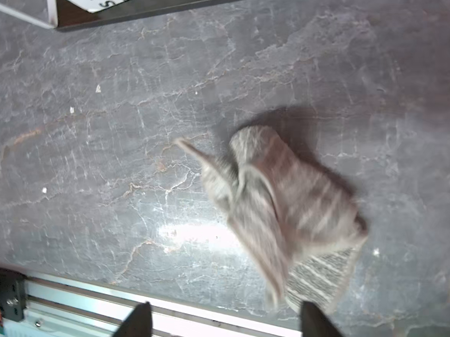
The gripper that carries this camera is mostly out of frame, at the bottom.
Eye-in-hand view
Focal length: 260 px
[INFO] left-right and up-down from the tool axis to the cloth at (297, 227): 6 centimeters right; 5 centimeters down
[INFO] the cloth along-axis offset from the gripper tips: 12 centimeters
